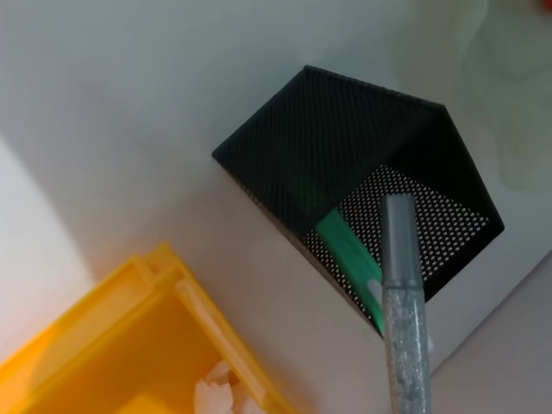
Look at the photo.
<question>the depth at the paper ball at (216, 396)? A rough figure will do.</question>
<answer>I'd say 296 mm.</answer>
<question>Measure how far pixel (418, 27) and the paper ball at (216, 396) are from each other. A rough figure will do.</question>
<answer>~240 mm</answer>
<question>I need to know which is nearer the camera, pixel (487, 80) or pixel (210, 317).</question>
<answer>It looks like pixel (210, 317) is nearer.</answer>
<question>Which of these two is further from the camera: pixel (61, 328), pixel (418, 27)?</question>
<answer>Probably pixel (418, 27).</answer>
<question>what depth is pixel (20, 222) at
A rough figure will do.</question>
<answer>Maybe 251 mm.</answer>
